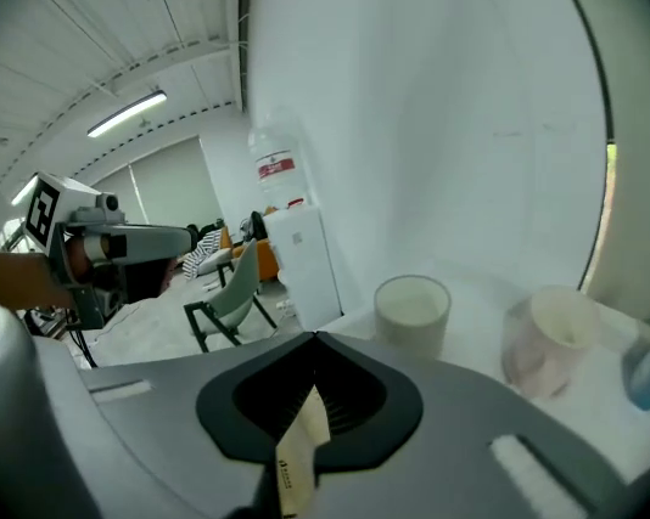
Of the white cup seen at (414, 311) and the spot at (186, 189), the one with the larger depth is the spot at (186, 189).
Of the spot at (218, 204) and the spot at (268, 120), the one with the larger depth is the spot at (218, 204).
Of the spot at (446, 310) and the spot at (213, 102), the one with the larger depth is the spot at (213, 102).
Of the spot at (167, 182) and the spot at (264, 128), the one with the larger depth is the spot at (167, 182).
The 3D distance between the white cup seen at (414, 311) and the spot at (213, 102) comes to 425 centimeters.
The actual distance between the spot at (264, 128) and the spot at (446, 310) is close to 107 centimeters.
